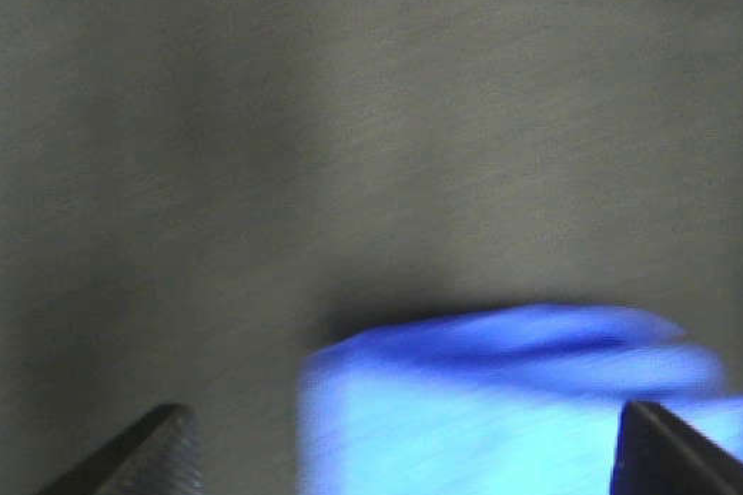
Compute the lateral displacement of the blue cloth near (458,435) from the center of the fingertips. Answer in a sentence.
With respect to the gripper tips, the lateral displacement of the blue cloth near (458,435) is 2.2 centimeters to the right.

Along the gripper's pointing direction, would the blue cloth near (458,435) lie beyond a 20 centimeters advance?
no

